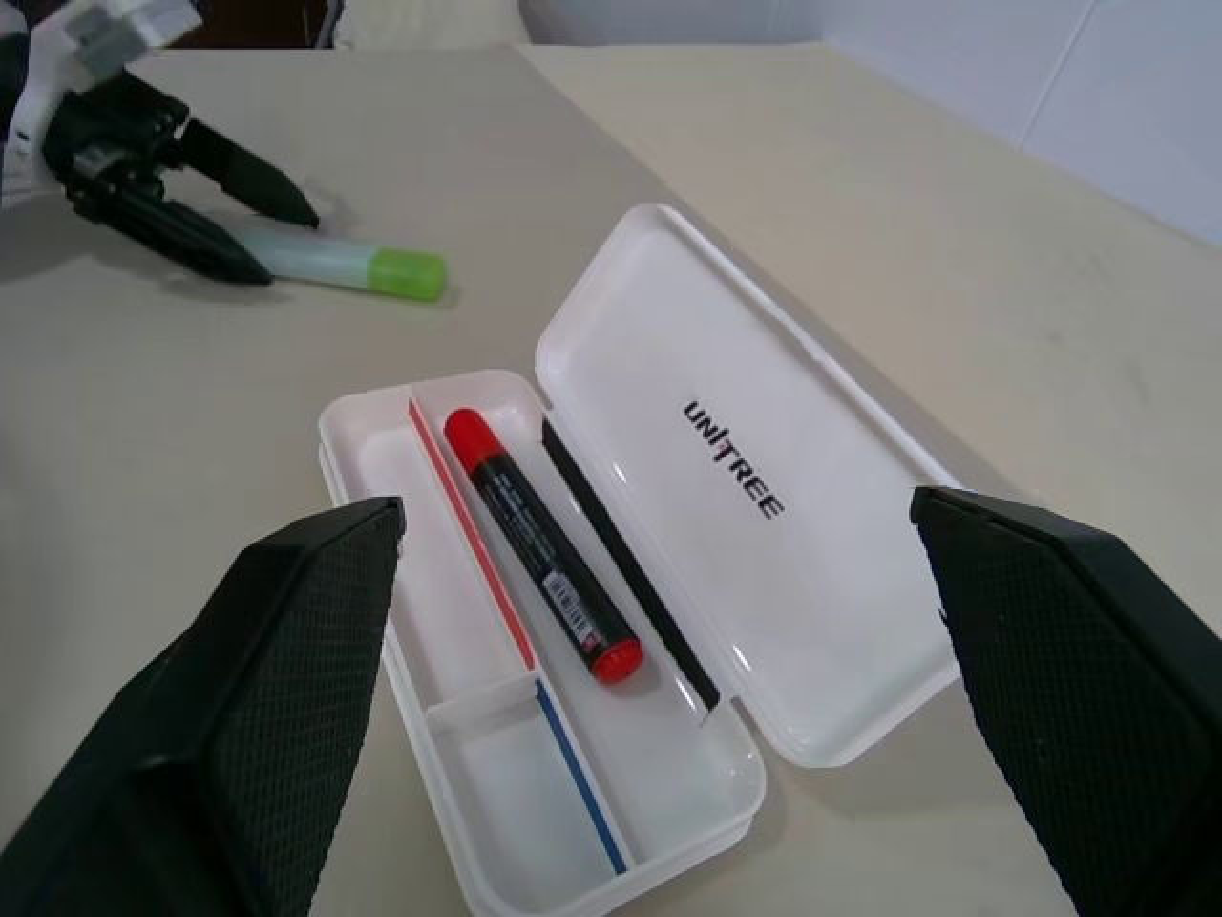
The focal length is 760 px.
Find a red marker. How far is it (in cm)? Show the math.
Pixel: (596, 629)
Endpoints: (520, 559), (561, 530)
Span in pixels = sqrt((561 - 520)^2 + (559 - 530)^2) = 50 px
True span: about 1.7 cm
Distance from the camera = focal length * true span / span in pixels = 760 * 1.7 / 50 = 25.8 cm
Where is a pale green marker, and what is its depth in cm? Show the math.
Pixel: (413, 276)
Endpoints: (249, 250), (446, 280)
Span in pixels = sqrt((446 - 249)^2 + (280 - 250)^2) = 199 px
True span: about 9.7 cm
Distance from the camera = focal length * true span / span in pixels = 760 * 9.7 / 199 = 37.0 cm
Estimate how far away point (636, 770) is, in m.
0.23
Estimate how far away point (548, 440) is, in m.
0.30
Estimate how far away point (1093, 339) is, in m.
0.45
